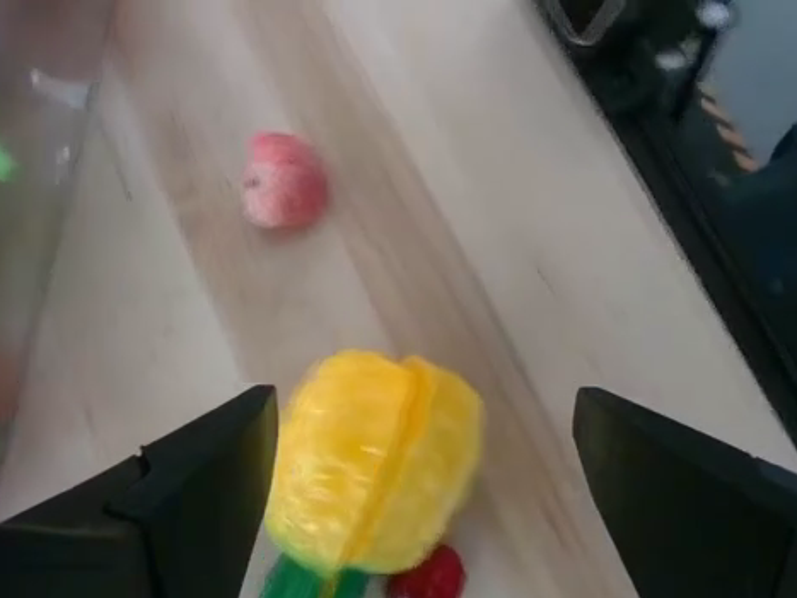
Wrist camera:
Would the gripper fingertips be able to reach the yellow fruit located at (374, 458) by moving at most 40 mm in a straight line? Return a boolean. True
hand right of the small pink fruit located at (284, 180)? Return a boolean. True
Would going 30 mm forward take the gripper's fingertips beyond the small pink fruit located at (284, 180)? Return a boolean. False
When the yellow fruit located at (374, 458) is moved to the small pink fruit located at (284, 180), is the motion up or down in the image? Up.
